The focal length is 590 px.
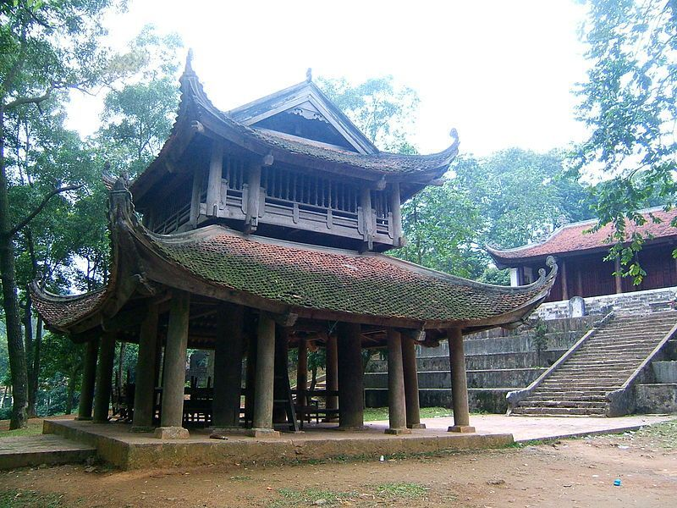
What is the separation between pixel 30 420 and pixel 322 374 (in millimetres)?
15075

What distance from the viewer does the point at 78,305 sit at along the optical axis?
48.2 feet

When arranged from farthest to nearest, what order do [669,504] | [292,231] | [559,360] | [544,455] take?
1. [559,360]
2. [292,231]
3. [544,455]
4. [669,504]

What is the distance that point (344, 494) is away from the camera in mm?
7109

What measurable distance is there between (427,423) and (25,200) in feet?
59.9

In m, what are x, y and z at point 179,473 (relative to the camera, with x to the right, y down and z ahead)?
(-2.16, 2.98, 7.95)

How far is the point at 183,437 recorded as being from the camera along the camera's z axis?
890 cm

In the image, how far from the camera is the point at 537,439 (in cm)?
1202

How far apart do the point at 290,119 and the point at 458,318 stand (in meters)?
6.40

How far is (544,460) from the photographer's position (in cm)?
1012

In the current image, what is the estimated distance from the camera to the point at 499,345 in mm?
27094

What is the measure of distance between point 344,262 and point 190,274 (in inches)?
188

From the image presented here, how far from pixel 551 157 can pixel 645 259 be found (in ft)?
86.9

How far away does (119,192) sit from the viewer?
8.21m

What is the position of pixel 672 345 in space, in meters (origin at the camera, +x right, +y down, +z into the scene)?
(11.74, 3.23, 20.59)

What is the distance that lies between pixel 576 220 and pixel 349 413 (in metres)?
46.9

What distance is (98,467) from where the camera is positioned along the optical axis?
8.79 m

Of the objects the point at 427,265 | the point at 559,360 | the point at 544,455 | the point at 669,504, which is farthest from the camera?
the point at 427,265

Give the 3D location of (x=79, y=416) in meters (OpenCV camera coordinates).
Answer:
(-6.47, 4.04, 14.60)

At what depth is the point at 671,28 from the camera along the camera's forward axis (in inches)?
327

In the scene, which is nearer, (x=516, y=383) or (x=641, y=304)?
(x=516, y=383)

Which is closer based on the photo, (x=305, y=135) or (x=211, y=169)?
(x=211, y=169)
